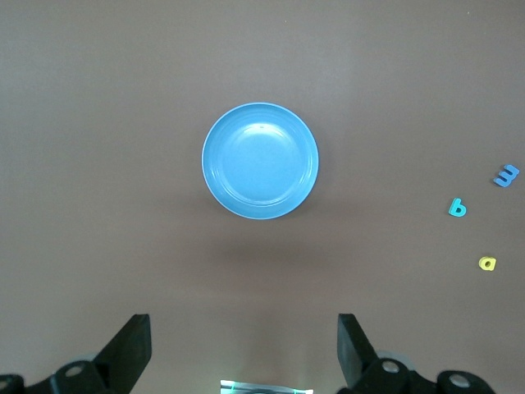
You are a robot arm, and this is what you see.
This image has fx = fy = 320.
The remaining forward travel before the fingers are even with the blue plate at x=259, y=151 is 39.7 centimetres.
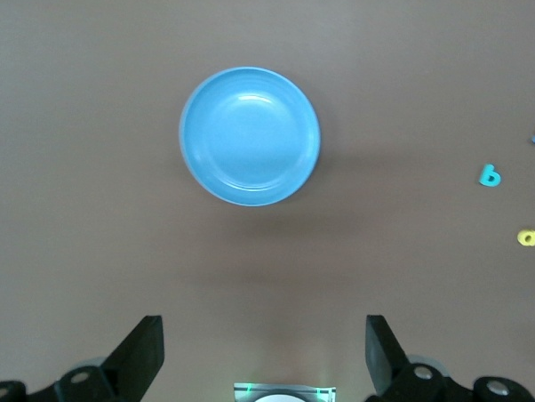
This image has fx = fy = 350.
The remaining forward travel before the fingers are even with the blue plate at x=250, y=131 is 34.9 centimetres.
